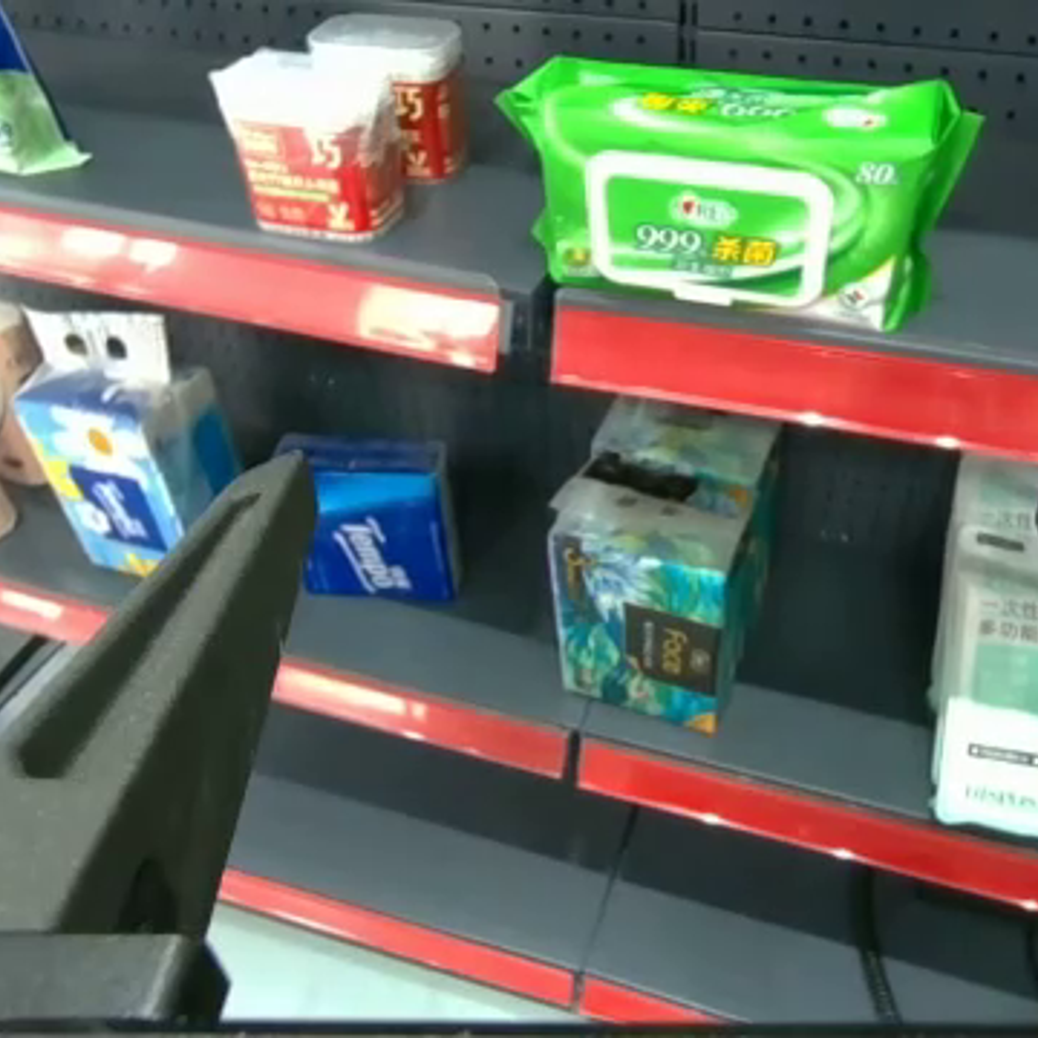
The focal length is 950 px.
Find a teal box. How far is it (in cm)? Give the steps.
Position in the image: (131, 442)
Edges: (56, 489), (220, 411)
Size in pixels = sqrt((220 - 56)^2 + (489 - 411)^2) = 182 px
Actual size: about 14.6 cm
Distance from the camera = focal length * actual size / size in pixels = 950 * 14.6 / 182 = 76.2 cm
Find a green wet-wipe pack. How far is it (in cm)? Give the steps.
Position in the image: (745, 188)
Edges: (546, 182), (943, 207)
Size in pixels = sqrt((943 - 546)^2 + (207 - 182)^2) = 398 px
Actual size: about 18.2 cm
Distance from the camera = focal length * actual size / size in pixels = 950 * 18.2 / 398 = 43.4 cm
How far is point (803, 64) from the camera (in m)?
0.645
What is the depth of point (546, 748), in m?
0.744
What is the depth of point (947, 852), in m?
0.679
